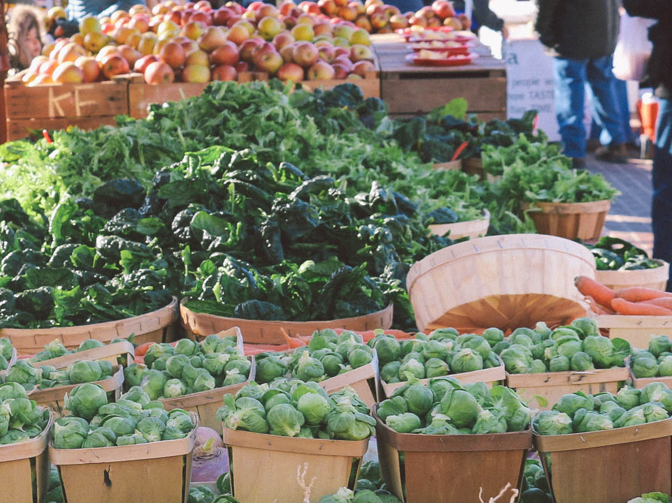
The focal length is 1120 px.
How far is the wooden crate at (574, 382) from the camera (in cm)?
318.2
